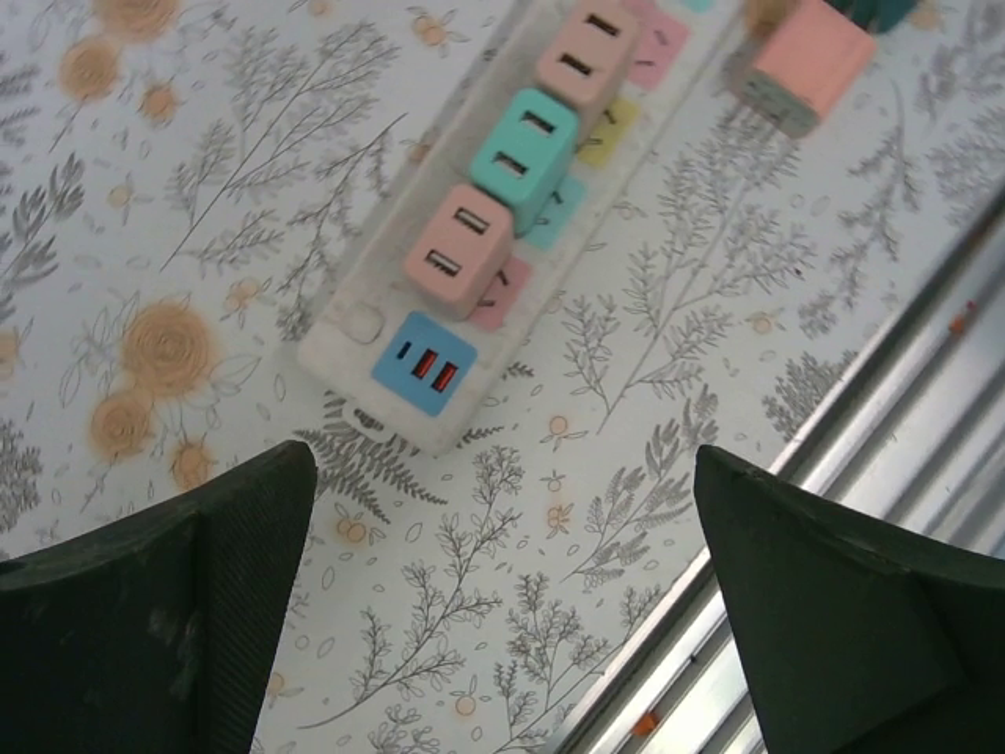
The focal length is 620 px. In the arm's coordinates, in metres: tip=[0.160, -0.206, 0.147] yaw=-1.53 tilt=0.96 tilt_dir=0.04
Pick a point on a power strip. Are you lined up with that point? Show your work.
Power strip: at (374, 302)
Spot straight below the gripper: (502, 444)
Offset right in the picture ≈ -0.054 m
Offset up in the picture ≈ 0.060 m
Picture right, in the arm's axes = (cos(yaw), sin(yaw)) = (cos(-1.53), sin(-1.53)) = (0.041, -0.999)
Picture up, in the arm's axes = (-sin(yaw), cos(yaw)) = (0.999, 0.041)
Move = offset right × picture right + offset up × picture up = -0.054 × (0.041, -0.999) + 0.060 × (0.999, 0.041) = (0.058, 0.056) m
Goal = tip + move = (0.160, -0.206) + (0.058, 0.056) = (0.218, -0.150) m
Length of the move = √(0.058² + 0.056²) = 0.081 m
Lined up (within 0.02 m)? 0.081 ≥ 0.02, so no
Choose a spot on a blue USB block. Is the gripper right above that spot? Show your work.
Blue USB block: at (525, 157)
Spot straight below the gripper: (502, 444)
Offset right in the picture ≈ 0.008 m
Offset up in the picture ≈ 0.102 m
Picture right, in the arm's axes = (cos(yaw), sin(yaw)) = (cos(-1.53), sin(-1.53)) = (0.041, -0.999)
Picture up, in the arm's axes = (-sin(yaw), cos(yaw)) = (0.999, 0.041)
Move = offset right × picture right + offset up × picture up = 0.008 × (0.041, -0.999) + 0.102 × (0.999, 0.041) = (0.102, -0.004) m
Goal = tip + move = (0.160, -0.206) + (0.102, -0.004) = (0.262, -0.210) m
Length of the move = √(0.102² + (-0.004)²) = 0.102 m
Lined up (within 0.02 m)? 0.102 ≥ 0.02, so no
